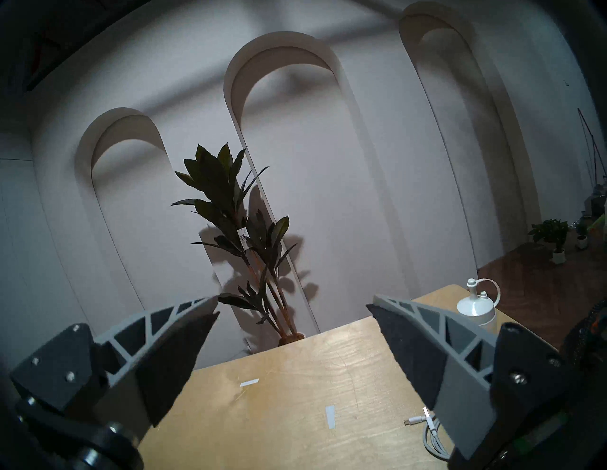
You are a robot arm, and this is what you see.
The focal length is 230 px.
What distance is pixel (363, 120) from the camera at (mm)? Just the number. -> 1457
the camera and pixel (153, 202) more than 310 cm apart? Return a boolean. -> false
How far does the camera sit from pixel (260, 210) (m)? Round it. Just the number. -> 1.50
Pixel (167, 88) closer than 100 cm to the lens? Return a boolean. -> false
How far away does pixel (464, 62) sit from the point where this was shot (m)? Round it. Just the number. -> 1.59
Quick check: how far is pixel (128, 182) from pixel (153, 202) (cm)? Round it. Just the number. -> 27
